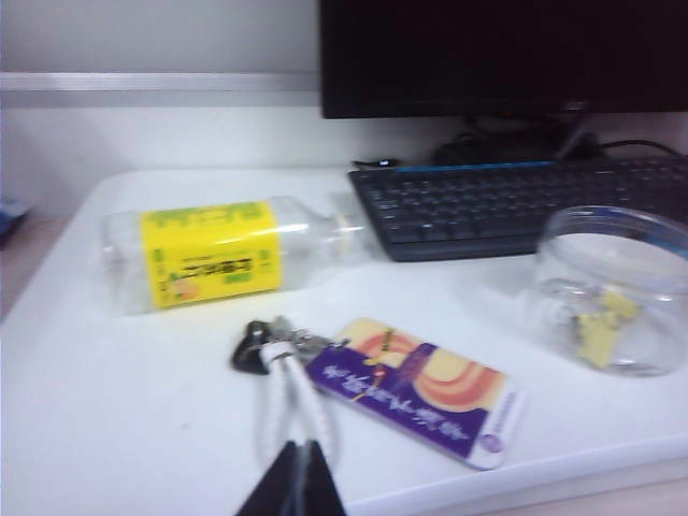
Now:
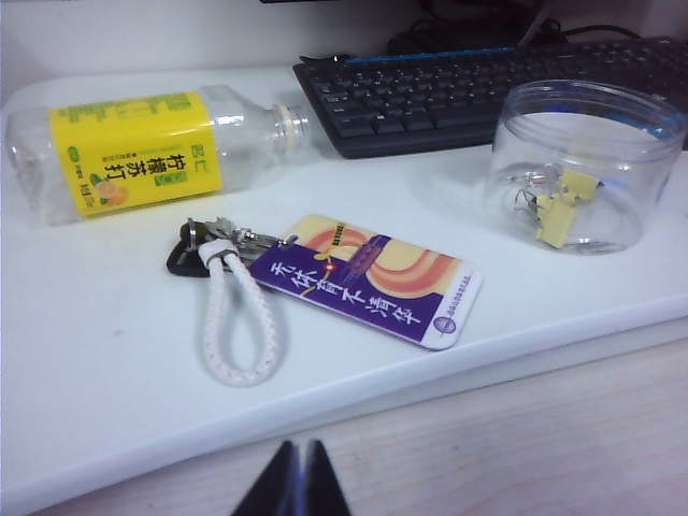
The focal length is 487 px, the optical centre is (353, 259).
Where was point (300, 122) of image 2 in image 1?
[355, 229]
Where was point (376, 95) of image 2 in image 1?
[423, 203]
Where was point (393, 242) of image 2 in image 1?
[440, 351]
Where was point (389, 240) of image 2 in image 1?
[435, 349]
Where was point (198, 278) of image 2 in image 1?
[257, 376]
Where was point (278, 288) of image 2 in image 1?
[331, 392]
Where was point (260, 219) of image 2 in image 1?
[314, 319]
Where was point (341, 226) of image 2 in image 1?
[390, 331]
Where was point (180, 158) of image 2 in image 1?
[247, 261]
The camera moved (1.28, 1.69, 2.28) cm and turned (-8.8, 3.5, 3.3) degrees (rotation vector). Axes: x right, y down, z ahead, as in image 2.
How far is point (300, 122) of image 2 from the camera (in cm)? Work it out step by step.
Same point in image 1: (355, 229)
Lens distortion: small
Corrected for the turn = (355, 229) rotated by (8.8, -3.5, -3.3) degrees = (321, 153)
Disparity in y = 153 - 122 = 31 px
Pixels from centre = 153 - 259 = -106 px
Depth = (focal length * move down - pixels from centre * move ahead) / disparity = (487 * 1.69 - (-106) * 2.28) / 31 = (823.03 - (-241.68)) / 31 = 1064.71 / 31 = 34.3 cm
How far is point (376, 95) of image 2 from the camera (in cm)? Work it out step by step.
Same point in image 1: (423, 203)
Lens distortion: small
Corrected for the turn = (423, 203) rotated by (8.8, -3.5, -3.3) degrees = (389, 123)
Disparity in y = 123 - 95 = 28 px
Pixels from centre = 123 - 259 = -136 px
Depth = (focal length * move down - pixels from centre * move ahead) / disparity = (487 * 1.69 - (-136) * 2.28) / 28 = (823.03 - (-310.08)) / 28 = 1133.11 / 28 = 40.5 cm
